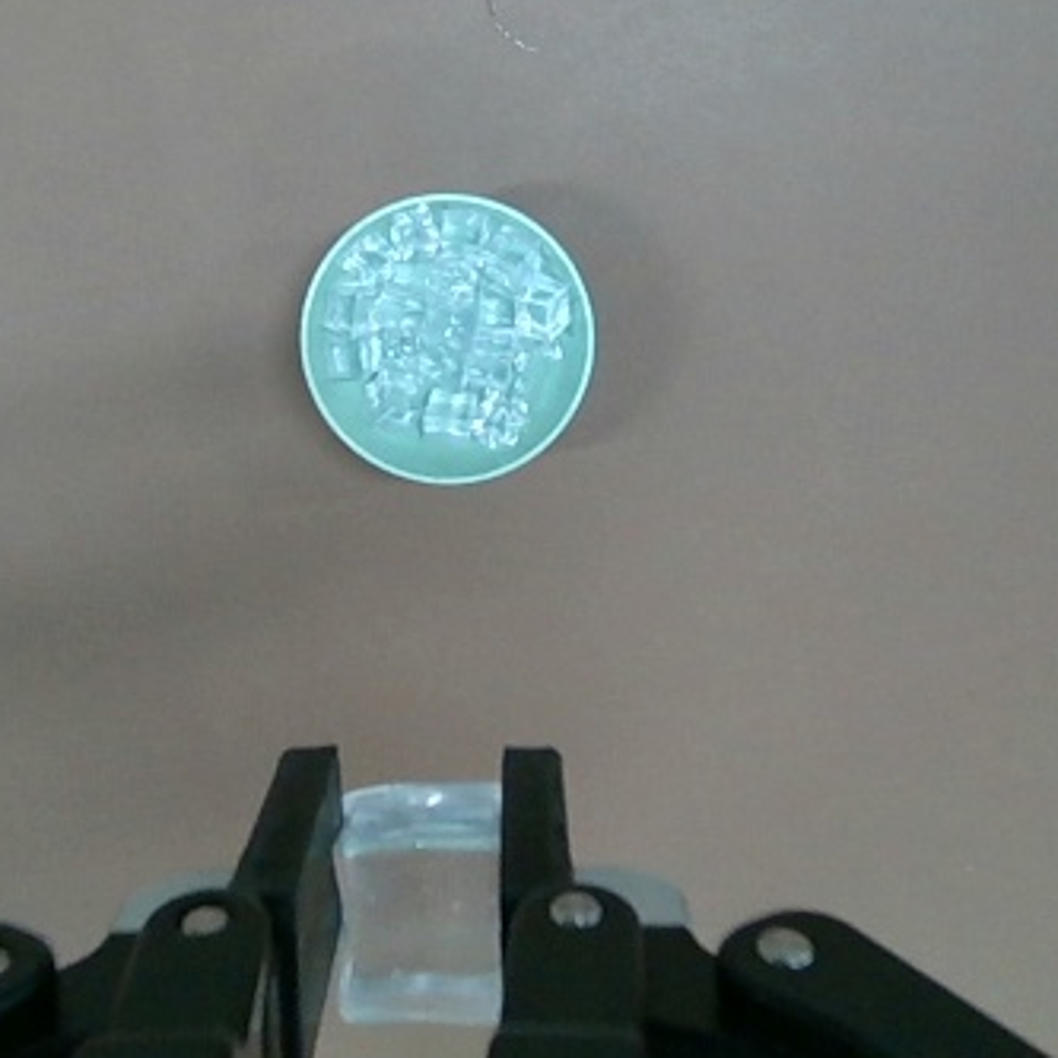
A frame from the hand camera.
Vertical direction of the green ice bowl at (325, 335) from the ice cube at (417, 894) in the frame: up
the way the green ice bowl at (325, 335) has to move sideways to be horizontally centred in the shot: right.
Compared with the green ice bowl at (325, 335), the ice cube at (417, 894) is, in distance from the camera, closer.
